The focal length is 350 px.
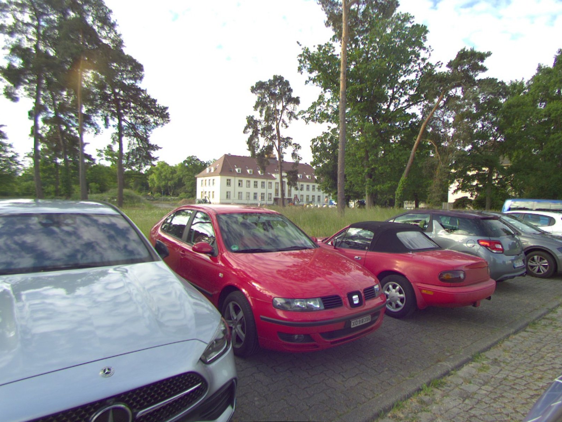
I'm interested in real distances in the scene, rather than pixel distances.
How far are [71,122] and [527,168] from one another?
205 ft

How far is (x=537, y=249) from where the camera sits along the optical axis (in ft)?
26.5

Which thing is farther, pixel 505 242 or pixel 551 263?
pixel 551 263

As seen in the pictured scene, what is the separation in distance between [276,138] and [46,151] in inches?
1308

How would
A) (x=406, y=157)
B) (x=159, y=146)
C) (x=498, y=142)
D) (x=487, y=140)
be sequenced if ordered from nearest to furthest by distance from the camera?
(x=406, y=157)
(x=159, y=146)
(x=498, y=142)
(x=487, y=140)

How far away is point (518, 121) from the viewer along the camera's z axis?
56241 millimetres

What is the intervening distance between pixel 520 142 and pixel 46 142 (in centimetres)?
6423

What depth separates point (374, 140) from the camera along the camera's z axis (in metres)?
44.5

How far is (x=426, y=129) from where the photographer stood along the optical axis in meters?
43.7

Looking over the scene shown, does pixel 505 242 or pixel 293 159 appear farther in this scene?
pixel 293 159

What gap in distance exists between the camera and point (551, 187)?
51723 mm

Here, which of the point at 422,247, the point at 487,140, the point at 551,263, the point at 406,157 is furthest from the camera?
the point at 487,140

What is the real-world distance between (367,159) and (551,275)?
128 feet

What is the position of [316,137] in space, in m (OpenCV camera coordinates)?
(7.74, -15.42, 75.90)

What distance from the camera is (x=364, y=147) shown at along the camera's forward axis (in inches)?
1790

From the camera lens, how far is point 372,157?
44.2m

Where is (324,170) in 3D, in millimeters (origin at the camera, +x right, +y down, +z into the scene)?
(9151, -8128, 72615)

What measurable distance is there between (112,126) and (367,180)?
32113 millimetres

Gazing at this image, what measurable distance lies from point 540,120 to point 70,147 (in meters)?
74.2

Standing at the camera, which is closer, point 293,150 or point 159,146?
point 159,146

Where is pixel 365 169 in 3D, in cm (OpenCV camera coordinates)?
(1111, -517, 4533)

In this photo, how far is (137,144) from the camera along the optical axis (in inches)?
1798

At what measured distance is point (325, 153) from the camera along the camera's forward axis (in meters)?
71.9
